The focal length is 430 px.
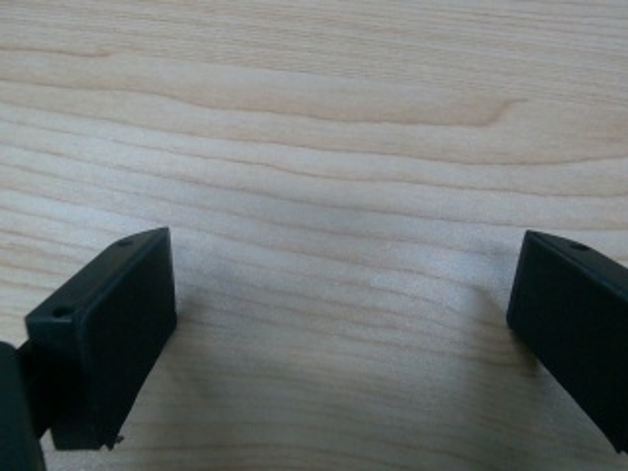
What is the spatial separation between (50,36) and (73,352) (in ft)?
0.550

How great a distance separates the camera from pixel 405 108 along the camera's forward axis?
165 millimetres

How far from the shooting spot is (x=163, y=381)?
0.436 feet

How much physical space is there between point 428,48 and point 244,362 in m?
0.141

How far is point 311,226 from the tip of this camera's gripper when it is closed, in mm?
39

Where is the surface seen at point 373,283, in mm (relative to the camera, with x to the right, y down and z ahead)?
(20, 16, 143)

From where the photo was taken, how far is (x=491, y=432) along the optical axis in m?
0.130

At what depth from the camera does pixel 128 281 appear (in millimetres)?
80

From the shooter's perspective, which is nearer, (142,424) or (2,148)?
(142,424)

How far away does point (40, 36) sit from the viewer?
0.575ft

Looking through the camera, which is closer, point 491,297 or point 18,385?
point 18,385

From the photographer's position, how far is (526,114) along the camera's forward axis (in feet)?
0.540

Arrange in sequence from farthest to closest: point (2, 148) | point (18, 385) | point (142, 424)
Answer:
point (2, 148)
point (142, 424)
point (18, 385)

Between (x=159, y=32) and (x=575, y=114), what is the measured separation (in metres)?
0.170

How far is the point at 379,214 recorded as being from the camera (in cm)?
15.1

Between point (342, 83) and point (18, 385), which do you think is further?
point (342, 83)

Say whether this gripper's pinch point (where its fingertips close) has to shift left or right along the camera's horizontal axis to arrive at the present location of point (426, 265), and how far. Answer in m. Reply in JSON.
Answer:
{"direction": "right", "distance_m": 0.033}

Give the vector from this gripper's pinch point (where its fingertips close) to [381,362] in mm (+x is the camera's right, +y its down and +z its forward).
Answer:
(17, 32, 23)

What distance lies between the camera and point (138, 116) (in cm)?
16.3

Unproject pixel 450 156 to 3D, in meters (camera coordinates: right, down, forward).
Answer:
(0.050, -0.029, 0.159)

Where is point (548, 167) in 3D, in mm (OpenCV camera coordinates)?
(85, -25, 157)

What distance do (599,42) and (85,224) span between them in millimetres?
214

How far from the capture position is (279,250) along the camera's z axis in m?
0.146

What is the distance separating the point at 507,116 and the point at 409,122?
0.038m

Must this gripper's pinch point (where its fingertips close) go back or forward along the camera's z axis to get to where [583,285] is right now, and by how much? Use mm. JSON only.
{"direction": "back", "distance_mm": 30}

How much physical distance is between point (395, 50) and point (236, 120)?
7.1 centimetres

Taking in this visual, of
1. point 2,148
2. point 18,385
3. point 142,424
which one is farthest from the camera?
point 2,148
